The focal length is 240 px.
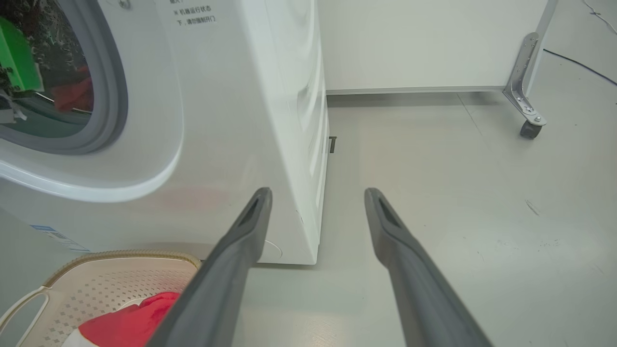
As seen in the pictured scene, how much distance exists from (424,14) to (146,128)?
0.686m

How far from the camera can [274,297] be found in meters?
0.419

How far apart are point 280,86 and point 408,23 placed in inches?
22.91

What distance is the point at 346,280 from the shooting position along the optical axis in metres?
0.426

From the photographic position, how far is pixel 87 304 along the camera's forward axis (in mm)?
374

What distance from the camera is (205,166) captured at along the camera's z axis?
0.842 feet

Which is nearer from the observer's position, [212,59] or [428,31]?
[212,59]

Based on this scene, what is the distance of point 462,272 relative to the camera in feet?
1.354

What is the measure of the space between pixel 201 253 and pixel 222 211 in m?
0.160

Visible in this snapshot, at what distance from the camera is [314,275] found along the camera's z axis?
43.7cm

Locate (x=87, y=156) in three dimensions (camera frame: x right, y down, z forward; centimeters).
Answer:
(-28.3, -2.0, 29.7)

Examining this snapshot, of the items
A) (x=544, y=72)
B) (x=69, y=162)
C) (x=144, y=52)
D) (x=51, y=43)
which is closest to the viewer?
(x=144, y=52)

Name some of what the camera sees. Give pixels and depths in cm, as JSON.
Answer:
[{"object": "white wall panel", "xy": [423, 43], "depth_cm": 64.6}, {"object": "basket", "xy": [106, 284], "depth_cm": 38.7}, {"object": "caster bracket", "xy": [527, 110], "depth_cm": 62.8}, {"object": "washing machine", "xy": [231, 145], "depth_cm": 23.3}]

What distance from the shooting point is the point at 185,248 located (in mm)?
419

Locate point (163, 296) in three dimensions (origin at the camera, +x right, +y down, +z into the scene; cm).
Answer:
(-22.4, 19.4, 36.1)

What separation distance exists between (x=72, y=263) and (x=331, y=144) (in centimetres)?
61.1

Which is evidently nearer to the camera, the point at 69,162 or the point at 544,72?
the point at 69,162

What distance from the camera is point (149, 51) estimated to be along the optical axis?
0.191m
